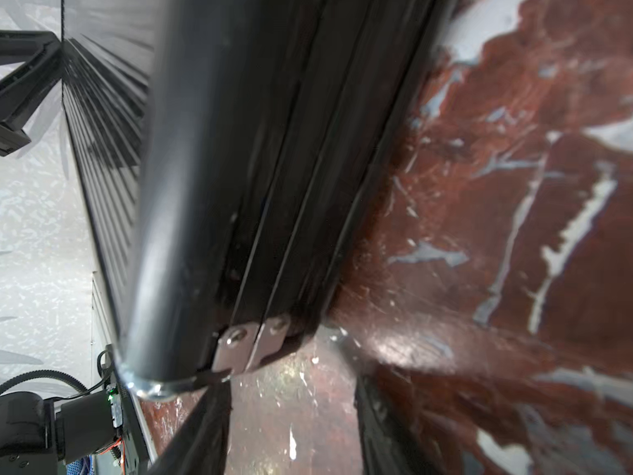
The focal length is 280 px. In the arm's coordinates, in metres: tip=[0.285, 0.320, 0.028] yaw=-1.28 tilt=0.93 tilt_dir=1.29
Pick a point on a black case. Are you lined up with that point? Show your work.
Black case: pixel (240, 89)
Spot straight below the gripper: (330, 368)
Gap right in the image ≈ 0.032 m, ignoring height (the point only appears left of the landing spot because of the viewpoint)
Gap up in the image ≈ 0.072 m
Image right, in the arm's axes = (cos(yaw), sin(yaw)) = (cos(-1.28), sin(-1.28)) = (0.287, -0.958)
Image up, in the arm's axes = (-sin(yaw), cos(yaw)) = (0.958, 0.287)
Move = gap right × image right + gap up × image up = 0.032 × (0.287, -0.958) + 0.072 × (0.958, 0.287) = (0.078, -0.010) m
Target = tip + move = (0.285, 0.320) + (0.078, -0.010) = (0.363, 0.310) m
Distance to move = √(0.078² + (-0.010)²) = 0.079 m
Lined up (within 0.02 m)? 0.079 ≥ 0.02, so no
